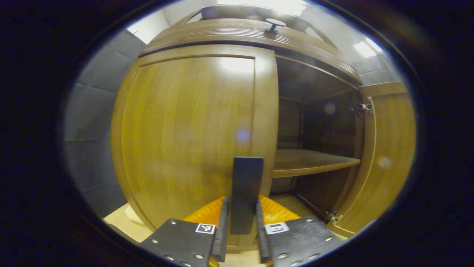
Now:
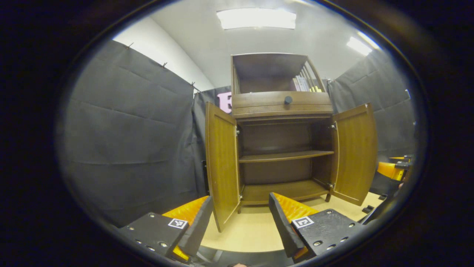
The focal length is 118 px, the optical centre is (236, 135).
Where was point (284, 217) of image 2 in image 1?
on the gripper
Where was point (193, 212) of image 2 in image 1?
moved
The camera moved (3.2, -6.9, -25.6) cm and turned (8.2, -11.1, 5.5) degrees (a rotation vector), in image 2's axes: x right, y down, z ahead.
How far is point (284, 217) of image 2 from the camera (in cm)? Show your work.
In image 1: it moves with the camera, so can't triangulate
Depth by eye ≈ 9.7 cm
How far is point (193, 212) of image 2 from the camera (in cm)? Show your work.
In image 1: it moved, so can't triangulate
Depth by eye ≈ 11.5 cm
